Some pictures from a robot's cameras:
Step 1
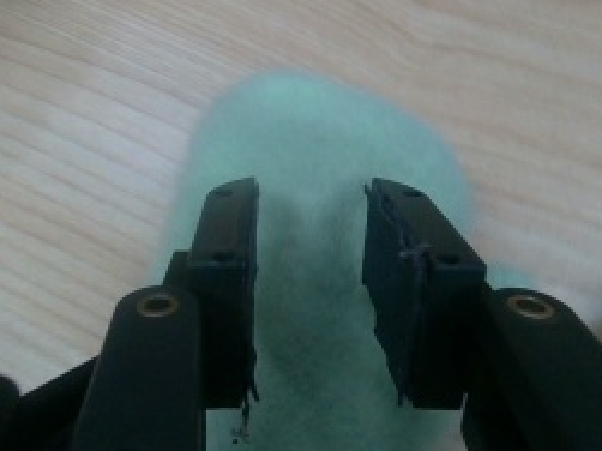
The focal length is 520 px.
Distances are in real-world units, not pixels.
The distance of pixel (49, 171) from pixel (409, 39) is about 11.4 cm.
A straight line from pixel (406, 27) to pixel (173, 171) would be 8.6 cm long.
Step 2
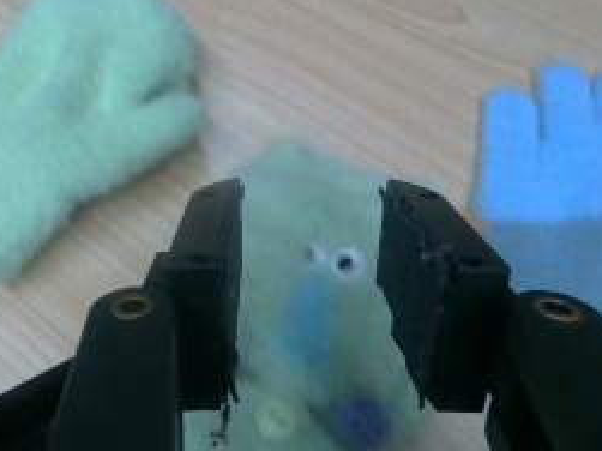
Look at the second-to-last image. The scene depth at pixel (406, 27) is 16.4 cm.
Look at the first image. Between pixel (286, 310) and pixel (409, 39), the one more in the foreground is pixel (286, 310).
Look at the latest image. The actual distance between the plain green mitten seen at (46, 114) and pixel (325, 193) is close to 9.3 cm.
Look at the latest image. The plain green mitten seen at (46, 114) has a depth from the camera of 16.0 cm.
